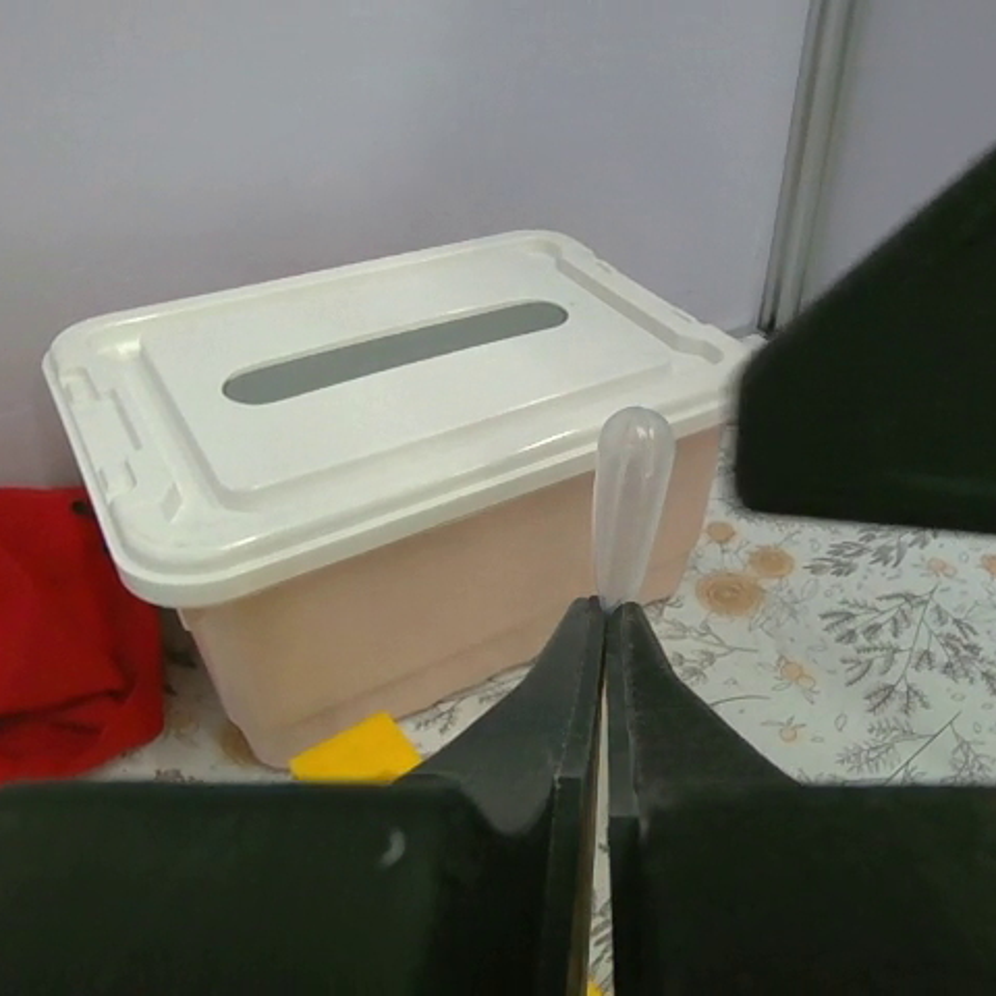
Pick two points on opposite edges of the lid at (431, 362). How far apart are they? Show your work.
Real size ≈ 28.1 cm
Opposite edges: (87, 486), (640, 288)
Size in the image = sqrt((640 - 87)^2 + (486 - 288)^2) = 587 px
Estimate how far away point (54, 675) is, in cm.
40.1
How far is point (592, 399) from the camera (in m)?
0.395
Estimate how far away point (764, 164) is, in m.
0.744
